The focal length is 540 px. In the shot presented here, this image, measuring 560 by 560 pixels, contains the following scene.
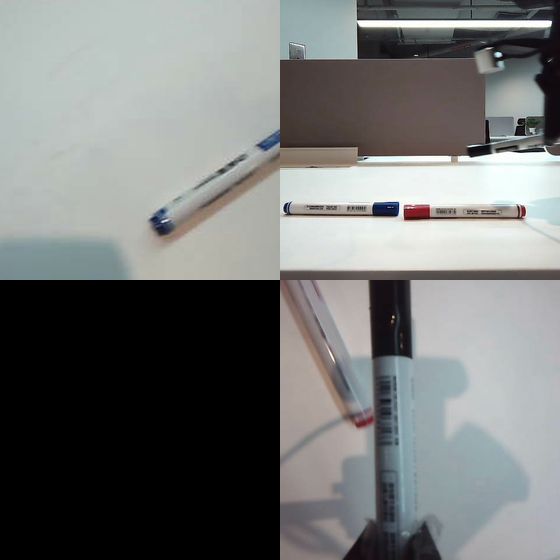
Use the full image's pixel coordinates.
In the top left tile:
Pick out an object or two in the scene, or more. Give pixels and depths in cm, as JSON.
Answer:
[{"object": "blue-capped marker", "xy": [248, 161], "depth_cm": 33.1}]

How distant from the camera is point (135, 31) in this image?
0.376m

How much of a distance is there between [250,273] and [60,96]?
6.54 inches

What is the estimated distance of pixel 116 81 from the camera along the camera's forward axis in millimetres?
365

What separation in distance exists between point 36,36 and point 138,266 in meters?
0.172

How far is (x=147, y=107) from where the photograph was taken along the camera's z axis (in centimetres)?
35.9

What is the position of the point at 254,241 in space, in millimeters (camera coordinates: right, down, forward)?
(70, 62, 331)

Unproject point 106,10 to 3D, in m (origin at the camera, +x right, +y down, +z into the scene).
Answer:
(-0.024, -0.092, 0.381)

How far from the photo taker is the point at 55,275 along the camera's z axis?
1.078 ft

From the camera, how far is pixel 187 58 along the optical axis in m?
0.368

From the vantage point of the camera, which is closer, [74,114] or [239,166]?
[239,166]

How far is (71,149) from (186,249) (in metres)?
0.097

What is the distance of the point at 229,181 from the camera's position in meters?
0.327

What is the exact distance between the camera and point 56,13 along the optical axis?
0.381 meters

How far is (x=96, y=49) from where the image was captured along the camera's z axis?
0.372 m

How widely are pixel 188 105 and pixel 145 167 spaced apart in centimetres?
5.1

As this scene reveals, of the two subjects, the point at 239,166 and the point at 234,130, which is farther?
the point at 234,130
